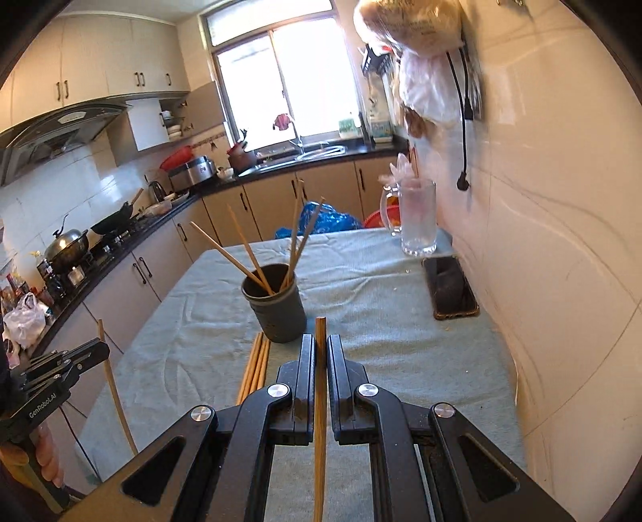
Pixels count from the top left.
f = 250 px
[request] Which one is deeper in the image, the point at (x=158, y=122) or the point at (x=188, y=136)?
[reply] the point at (x=188, y=136)
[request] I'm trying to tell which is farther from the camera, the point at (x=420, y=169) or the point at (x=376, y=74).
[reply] the point at (x=376, y=74)
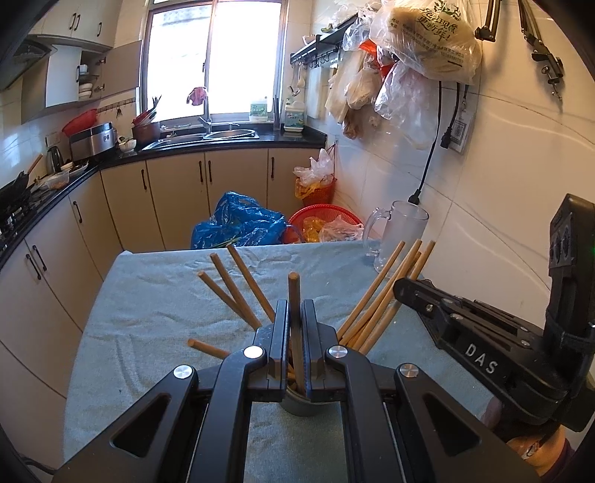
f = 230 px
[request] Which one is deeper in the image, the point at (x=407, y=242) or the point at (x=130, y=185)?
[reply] the point at (x=130, y=185)
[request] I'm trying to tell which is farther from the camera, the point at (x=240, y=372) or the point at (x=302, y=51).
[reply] the point at (x=302, y=51)
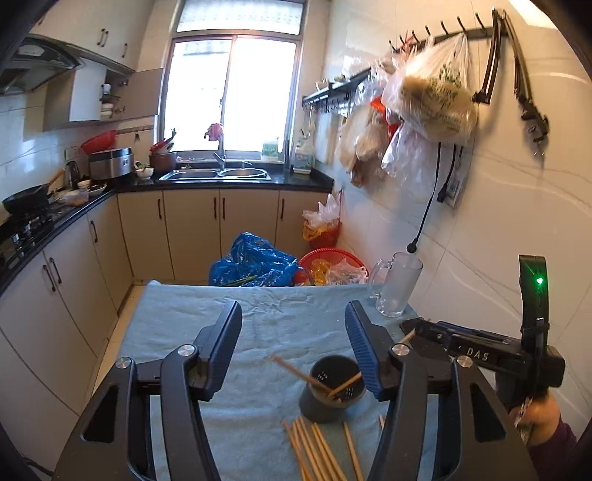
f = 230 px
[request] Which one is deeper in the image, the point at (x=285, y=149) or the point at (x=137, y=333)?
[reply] the point at (x=285, y=149)
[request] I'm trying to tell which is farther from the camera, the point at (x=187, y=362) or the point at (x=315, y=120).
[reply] the point at (x=315, y=120)
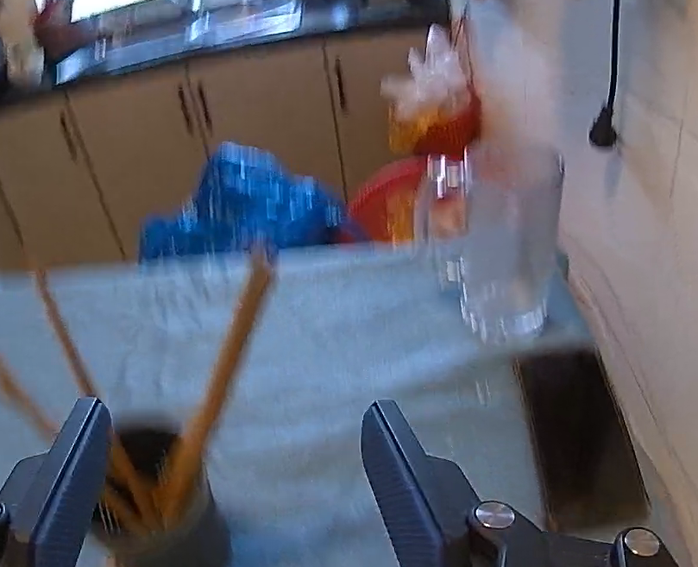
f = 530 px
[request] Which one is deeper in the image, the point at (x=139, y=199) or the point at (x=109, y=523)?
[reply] the point at (x=139, y=199)
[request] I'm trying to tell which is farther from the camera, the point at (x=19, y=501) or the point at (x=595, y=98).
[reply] the point at (x=595, y=98)
